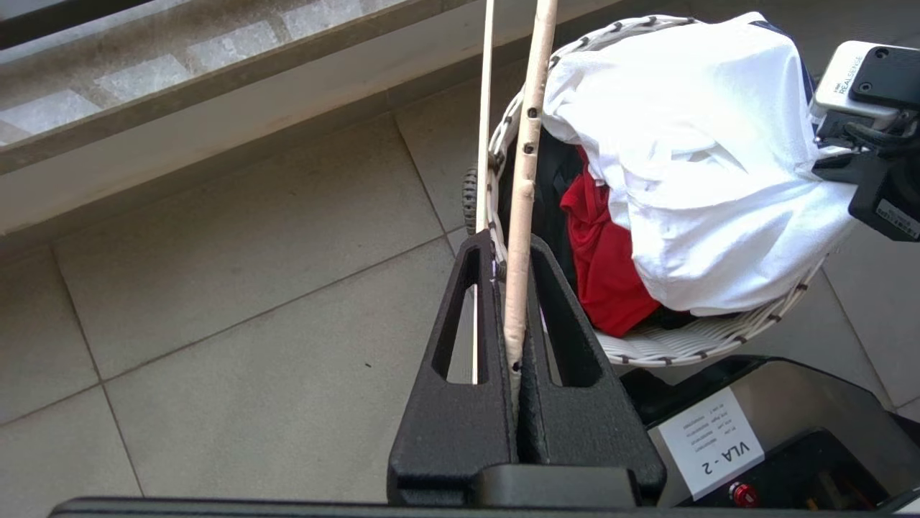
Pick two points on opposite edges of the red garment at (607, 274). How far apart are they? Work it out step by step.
True span ≈ 16.6 cm
Edge pixels: (570, 185), (630, 328)
Apparent span = √((630 − 570)² + (328 − 185)²) = 155 px
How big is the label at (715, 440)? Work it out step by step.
True span ≈ 9.8 cm
Edge pixels: (676, 462), (749, 423)
Apparent span = √((749 − 676)² + (462 − 423)²) = 83 px
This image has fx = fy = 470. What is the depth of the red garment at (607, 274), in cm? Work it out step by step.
Depth = focal length × true span ÷ apparent span = 470 × 16.6 ÷ 155 = 50.3 cm
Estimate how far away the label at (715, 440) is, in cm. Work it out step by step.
Depth = focal length × true span ÷ apparent span = 470 × 9.8 ÷ 83 = 55.5 cm
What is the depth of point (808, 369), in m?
0.558
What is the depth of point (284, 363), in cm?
75.0
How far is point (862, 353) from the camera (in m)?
0.819
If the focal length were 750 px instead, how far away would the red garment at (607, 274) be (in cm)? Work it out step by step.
Depth = focal length × true span ÷ apparent span = 750 × 16.6 ÷ 155 = 80.3 cm
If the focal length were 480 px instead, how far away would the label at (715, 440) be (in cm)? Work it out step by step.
Depth = focal length × true span ÷ apparent span = 480 × 9.8 ÷ 83 = 56.7 cm
